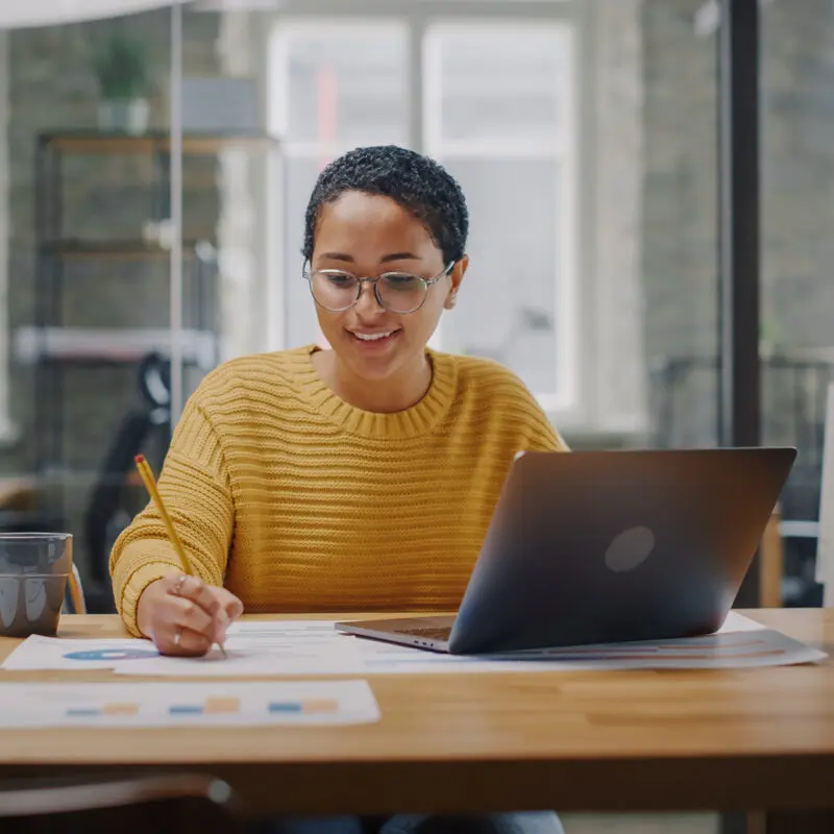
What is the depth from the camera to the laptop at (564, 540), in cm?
164.2
